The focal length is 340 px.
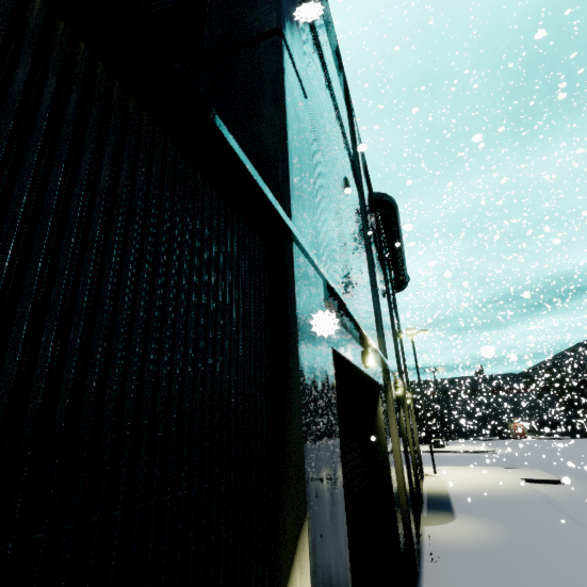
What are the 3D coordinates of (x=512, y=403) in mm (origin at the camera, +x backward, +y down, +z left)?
(-62944, 19915, -39581)

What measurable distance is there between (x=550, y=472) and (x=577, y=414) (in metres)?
46.7

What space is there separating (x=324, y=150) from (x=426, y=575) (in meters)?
9.84

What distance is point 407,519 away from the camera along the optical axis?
8.49m

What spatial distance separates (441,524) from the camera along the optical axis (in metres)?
12.1

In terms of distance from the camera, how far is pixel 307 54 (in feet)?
21.2

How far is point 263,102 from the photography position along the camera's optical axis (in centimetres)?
337

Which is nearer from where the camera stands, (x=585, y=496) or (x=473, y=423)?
(x=585, y=496)

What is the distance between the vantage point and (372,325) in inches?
372

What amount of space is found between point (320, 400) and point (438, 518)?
13612mm

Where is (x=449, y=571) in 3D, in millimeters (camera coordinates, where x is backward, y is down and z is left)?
(-8316, 6738, -3751)

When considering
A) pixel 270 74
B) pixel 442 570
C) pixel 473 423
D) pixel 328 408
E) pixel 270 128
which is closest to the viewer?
pixel 328 408

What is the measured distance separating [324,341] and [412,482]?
14.5 meters

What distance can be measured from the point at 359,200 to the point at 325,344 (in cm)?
964

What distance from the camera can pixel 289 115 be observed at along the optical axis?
11.1ft

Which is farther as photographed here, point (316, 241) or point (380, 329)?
point (380, 329)

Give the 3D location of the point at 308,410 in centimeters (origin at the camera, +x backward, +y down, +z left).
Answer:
(-244, 84, -10)

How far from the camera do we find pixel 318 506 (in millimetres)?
2301

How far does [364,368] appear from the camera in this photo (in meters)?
6.84

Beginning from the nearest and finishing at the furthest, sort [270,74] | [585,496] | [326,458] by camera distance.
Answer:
[326,458] < [270,74] < [585,496]

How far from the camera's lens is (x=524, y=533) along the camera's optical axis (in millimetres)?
10971

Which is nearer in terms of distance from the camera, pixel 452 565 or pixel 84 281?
pixel 84 281

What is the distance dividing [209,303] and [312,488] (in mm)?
1443
